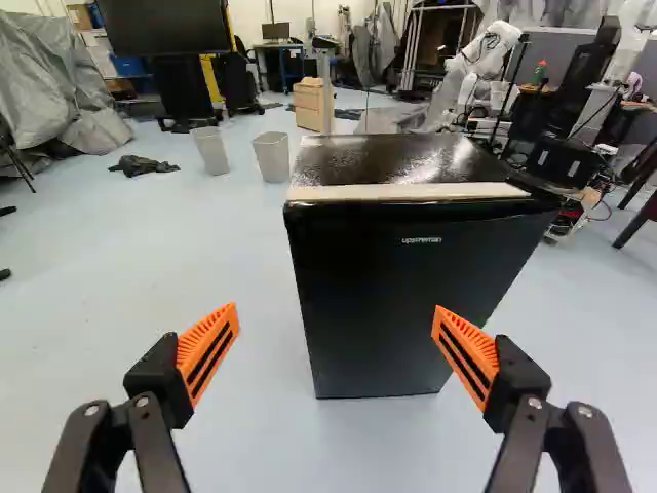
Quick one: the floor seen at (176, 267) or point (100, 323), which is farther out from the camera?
the floor seen at (176, 267)
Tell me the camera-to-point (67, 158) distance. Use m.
2.987 m
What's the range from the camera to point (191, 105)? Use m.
3.690 m
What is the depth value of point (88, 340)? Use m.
1.076 m
